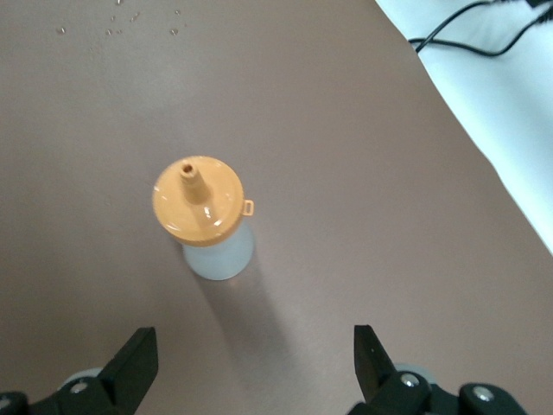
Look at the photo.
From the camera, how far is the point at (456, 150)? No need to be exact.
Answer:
40 cm
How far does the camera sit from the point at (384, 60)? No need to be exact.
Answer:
43 cm
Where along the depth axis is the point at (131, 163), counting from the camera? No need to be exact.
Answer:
36 cm
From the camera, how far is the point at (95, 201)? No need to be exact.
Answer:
35 cm
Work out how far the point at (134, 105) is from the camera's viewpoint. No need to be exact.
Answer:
38 cm
